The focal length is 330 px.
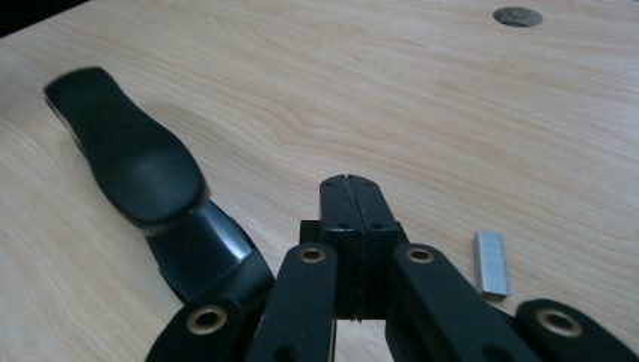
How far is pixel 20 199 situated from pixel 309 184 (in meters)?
0.216

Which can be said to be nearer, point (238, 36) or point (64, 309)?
point (64, 309)

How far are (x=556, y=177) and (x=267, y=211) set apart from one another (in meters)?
0.194

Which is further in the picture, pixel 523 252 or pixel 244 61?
pixel 244 61

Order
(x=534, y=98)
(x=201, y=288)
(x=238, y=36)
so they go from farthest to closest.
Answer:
(x=238, y=36), (x=534, y=98), (x=201, y=288)

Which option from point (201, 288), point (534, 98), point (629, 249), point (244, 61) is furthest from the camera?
point (244, 61)

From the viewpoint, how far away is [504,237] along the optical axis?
0.193 m

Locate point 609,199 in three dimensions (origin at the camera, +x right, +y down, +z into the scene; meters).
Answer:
(0.182, 0.012, 0.203)

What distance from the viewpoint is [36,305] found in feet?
0.617

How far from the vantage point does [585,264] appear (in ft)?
0.585

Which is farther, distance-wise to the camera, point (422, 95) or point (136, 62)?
point (136, 62)

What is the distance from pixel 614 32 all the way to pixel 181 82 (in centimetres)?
43.3

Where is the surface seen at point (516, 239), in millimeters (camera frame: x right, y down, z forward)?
(116, 34, 191)

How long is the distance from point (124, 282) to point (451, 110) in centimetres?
26.4

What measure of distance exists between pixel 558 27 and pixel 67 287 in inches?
18.89

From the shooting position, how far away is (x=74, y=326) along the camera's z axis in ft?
0.585

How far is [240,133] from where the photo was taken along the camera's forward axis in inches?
10.66

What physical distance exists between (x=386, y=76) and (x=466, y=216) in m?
0.160

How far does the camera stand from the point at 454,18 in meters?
0.367

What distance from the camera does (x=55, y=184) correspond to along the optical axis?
24.9cm

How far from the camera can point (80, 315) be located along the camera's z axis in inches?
7.16

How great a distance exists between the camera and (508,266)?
7.12 inches

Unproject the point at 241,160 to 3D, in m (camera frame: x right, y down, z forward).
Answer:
(-0.059, -0.015, 0.250)
